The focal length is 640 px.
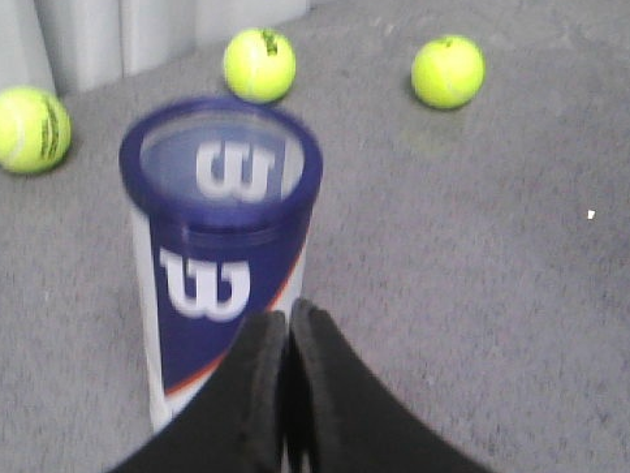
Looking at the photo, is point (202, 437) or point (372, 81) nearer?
point (202, 437)

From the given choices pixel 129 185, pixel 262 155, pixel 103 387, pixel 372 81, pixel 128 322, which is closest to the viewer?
pixel 129 185

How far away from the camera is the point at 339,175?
548mm

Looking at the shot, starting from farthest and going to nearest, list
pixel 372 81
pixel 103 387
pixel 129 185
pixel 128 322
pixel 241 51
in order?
pixel 372 81, pixel 241 51, pixel 128 322, pixel 103 387, pixel 129 185

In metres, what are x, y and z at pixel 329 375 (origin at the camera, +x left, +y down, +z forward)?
(-0.002, 0.020, 0.094)

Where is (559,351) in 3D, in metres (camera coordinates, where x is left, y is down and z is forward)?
(-0.168, 0.079, 0.456)

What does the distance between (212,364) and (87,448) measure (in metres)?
0.156

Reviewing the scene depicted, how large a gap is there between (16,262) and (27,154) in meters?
0.083

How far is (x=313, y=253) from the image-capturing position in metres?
0.488

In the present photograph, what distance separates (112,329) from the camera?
16.73 inches

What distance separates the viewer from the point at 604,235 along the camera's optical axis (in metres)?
0.537

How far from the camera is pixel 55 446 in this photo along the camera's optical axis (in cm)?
37.2

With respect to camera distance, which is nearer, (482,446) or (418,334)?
(482,446)

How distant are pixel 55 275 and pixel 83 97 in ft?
0.682

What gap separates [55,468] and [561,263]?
0.384m

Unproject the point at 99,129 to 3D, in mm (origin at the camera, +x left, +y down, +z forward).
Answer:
(190, -94, 553)

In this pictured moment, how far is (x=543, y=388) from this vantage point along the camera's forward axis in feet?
1.426

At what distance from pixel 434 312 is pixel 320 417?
1.293 feet

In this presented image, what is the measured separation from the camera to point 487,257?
0.506 m

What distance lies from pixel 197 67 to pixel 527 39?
1.241 ft

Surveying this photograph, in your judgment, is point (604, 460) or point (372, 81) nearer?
point (604, 460)

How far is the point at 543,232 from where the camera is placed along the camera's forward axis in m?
0.530

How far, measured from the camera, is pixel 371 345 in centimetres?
44.0
